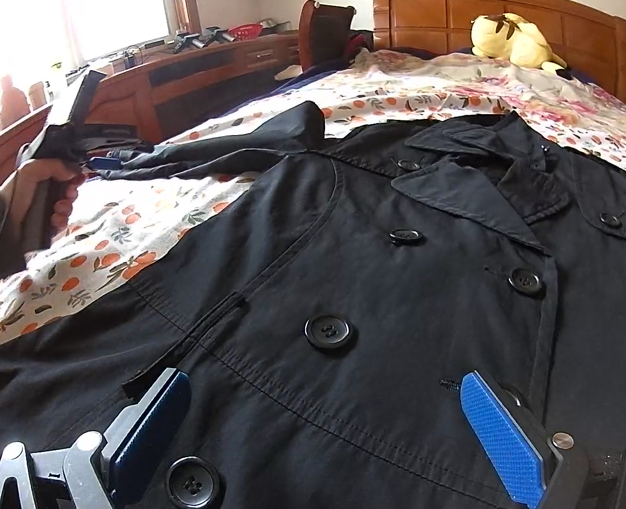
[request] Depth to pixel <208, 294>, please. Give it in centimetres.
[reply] 20.6 centimetres
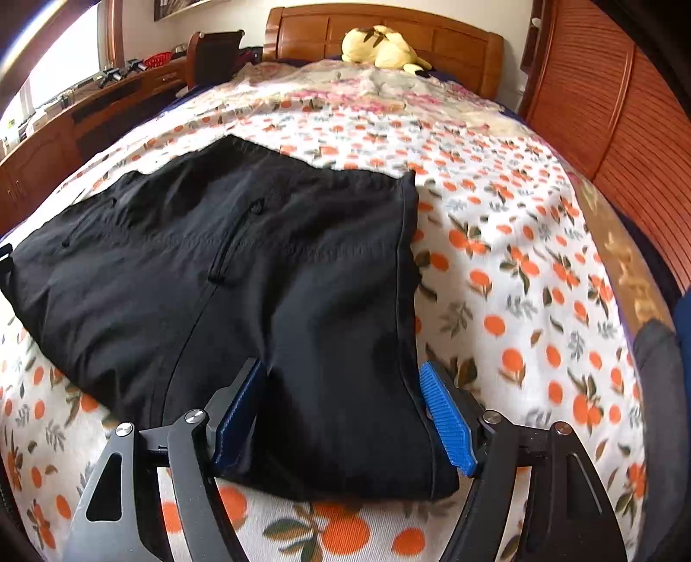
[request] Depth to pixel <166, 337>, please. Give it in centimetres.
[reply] 13.3 centimetres
